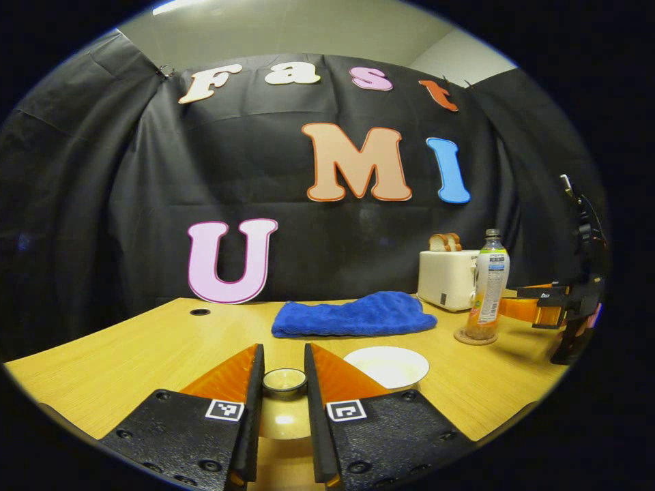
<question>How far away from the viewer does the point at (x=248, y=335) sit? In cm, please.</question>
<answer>roughly 36.0 centimeters</answer>
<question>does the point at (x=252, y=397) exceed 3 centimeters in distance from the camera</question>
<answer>yes</answer>
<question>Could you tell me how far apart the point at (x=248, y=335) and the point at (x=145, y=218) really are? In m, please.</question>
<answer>roughly 0.539 meters</answer>
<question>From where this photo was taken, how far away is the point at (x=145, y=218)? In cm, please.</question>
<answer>roughly 51.1 centimeters</answer>
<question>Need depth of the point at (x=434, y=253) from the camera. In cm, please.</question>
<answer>roughly 57.4 centimeters</answer>
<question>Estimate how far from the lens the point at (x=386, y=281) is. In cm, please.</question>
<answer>roughly 71.6 centimeters</answer>
